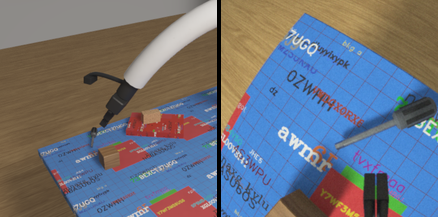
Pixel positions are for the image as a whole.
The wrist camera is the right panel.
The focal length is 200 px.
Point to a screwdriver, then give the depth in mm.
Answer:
[400, 120], 193 mm

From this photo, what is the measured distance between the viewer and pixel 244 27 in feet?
3.755

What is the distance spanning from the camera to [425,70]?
0.807 metres

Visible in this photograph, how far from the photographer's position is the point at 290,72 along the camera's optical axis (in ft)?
0.858

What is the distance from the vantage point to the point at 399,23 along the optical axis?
0.874 m

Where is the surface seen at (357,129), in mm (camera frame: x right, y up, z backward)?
(31, -23, -226)

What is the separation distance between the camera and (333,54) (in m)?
0.249

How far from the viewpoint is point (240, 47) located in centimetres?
112.2

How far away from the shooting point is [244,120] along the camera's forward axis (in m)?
0.272

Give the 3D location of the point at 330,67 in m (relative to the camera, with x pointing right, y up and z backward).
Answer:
(0.001, 0.051, -0.247)

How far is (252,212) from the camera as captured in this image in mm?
249
